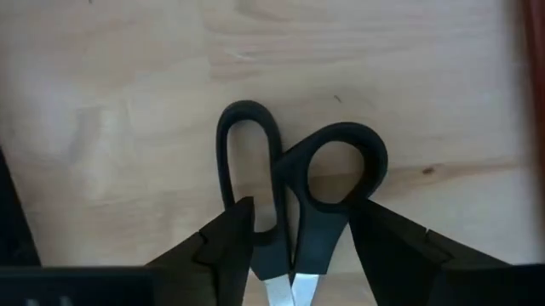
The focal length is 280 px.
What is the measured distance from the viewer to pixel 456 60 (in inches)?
4.34

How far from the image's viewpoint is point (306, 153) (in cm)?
11.2

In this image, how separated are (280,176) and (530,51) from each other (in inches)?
4.26

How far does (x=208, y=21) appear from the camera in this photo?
126mm

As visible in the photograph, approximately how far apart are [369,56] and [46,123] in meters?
0.172

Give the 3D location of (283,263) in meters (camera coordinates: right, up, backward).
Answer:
(0.004, -0.049, -0.124)

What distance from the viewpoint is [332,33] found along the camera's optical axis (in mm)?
117

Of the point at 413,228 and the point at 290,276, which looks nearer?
the point at 413,228

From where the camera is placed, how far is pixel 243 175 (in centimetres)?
13.1

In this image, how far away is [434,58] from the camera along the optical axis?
112 millimetres

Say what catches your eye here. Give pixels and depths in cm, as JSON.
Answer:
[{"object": "scissors", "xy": [318, 240], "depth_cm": 11.9}]

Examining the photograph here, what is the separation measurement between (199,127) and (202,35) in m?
0.043

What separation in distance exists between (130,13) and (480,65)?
15.7cm

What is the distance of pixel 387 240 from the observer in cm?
7.6

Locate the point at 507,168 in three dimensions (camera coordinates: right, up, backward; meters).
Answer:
(0.097, -0.005, -0.113)

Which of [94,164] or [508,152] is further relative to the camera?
[94,164]

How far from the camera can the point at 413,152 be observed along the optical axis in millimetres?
120

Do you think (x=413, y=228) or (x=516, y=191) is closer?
(x=413, y=228)
